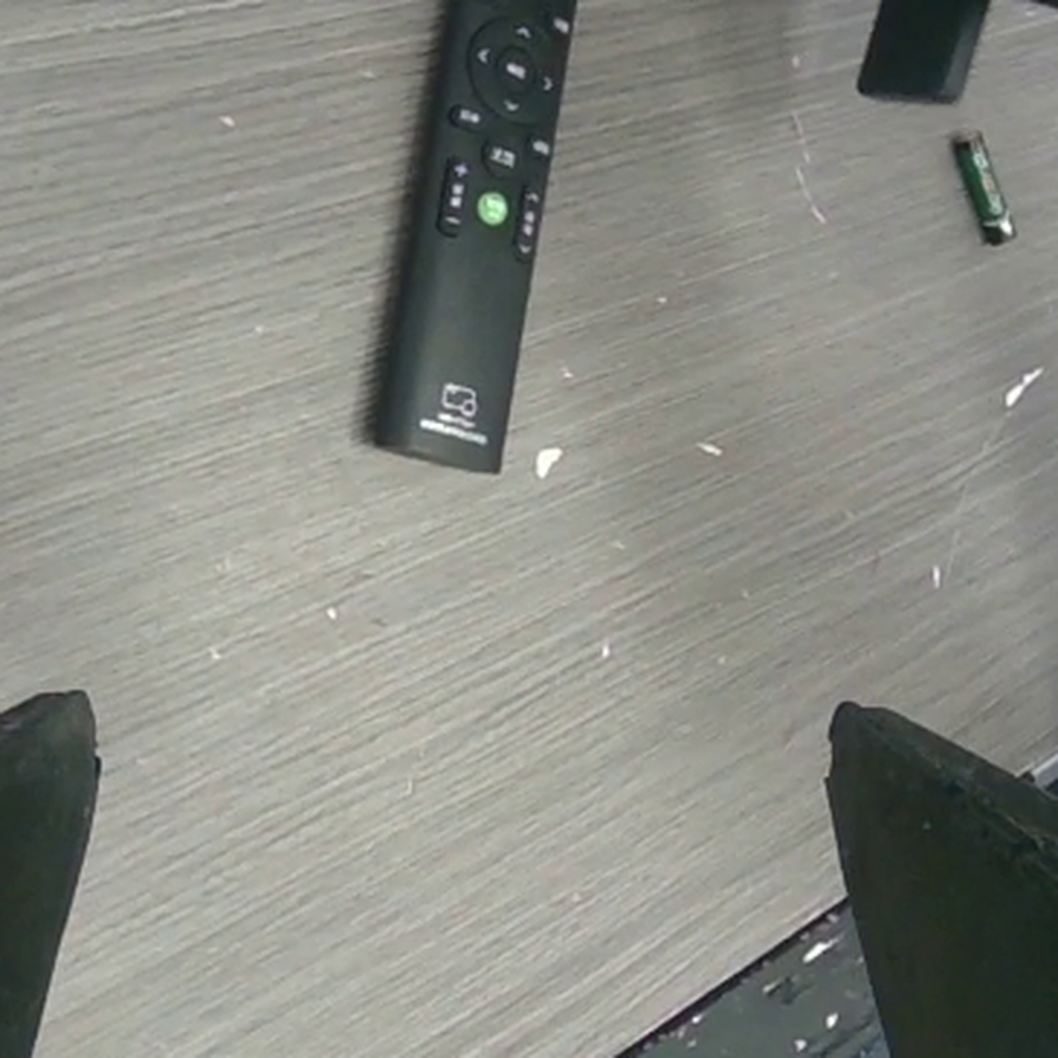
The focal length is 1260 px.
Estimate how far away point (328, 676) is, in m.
0.345
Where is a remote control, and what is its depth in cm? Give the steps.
Position in the image: (494, 97)
Edges: (419, 183), (542, 204)
Span in the image = sqrt((542 - 419)^2 + (204 - 183)^2) = 125 px
Real span: about 3.6 cm
Distance from the camera = focal length * real span / span in the image = 1260 * 3.6 / 125 = 36.3 cm
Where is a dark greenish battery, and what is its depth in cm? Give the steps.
Position in the image: (972, 155)
Edges: (965, 135), (1001, 242)
Span in the image = sqrt((1001 - 965)^2 + (242 - 135)^2) = 113 px
Real span: about 4.2 cm
Distance from the camera = focal length * real span / span in the image = 1260 * 4.2 / 113 = 46.8 cm
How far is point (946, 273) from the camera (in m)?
0.471
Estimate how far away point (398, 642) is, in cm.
35.6
